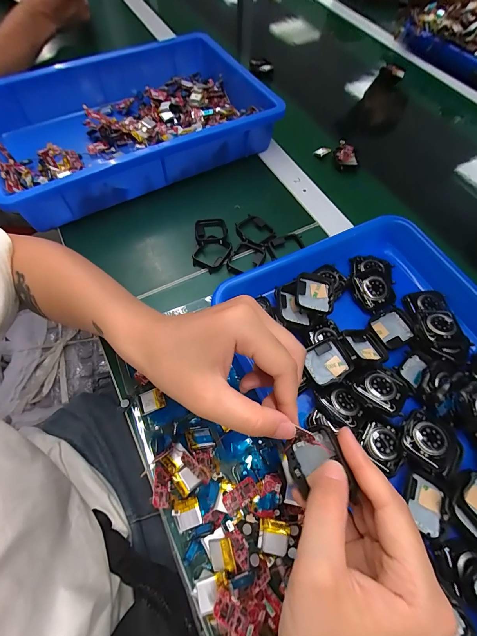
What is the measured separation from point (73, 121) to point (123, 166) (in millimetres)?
282

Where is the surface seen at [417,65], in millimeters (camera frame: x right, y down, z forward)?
(368, -519, 623)

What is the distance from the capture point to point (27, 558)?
20.8cm

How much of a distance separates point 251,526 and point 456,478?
162 mm

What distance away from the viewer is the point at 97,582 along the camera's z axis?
26.6 centimetres

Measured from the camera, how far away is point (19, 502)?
0.708ft

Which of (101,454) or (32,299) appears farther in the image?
(101,454)

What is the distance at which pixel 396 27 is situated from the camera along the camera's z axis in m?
0.635

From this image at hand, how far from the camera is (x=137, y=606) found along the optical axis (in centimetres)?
29.1

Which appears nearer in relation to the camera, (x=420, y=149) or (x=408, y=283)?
(x=408, y=283)

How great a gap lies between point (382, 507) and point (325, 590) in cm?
4.7

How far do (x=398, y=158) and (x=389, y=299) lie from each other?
0.757m

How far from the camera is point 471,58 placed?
0.559 metres

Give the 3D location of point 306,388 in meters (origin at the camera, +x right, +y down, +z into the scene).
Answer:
(0.060, 0.062, 0.266)

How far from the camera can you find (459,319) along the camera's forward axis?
1.003 feet

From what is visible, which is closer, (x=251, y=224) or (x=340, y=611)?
(x=340, y=611)

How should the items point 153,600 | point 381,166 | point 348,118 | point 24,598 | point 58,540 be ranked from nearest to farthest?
point 24,598 < point 58,540 < point 153,600 < point 381,166 < point 348,118

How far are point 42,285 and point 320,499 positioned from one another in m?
0.271

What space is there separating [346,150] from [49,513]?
554 mm

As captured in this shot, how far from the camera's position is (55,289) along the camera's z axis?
256mm

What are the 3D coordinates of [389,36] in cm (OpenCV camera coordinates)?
(32.0, -59.7, 64.2)

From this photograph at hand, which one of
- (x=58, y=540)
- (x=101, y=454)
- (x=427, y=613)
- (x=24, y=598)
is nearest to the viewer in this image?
(x=427, y=613)

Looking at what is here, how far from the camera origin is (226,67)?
0.471m
